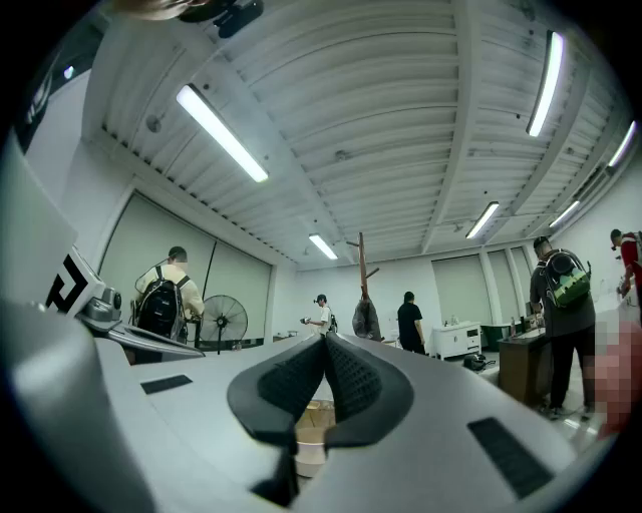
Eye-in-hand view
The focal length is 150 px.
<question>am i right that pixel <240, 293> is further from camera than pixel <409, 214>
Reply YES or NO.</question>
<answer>YES</answer>
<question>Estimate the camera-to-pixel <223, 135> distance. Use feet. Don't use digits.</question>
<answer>four feet</answer>
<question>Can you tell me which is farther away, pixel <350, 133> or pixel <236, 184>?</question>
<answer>pixel <236, 184></answer>
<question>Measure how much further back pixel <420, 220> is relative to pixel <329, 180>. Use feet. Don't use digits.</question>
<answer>three feet</answer>
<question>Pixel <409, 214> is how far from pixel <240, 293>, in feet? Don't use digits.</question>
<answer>eighteen feet</answer>
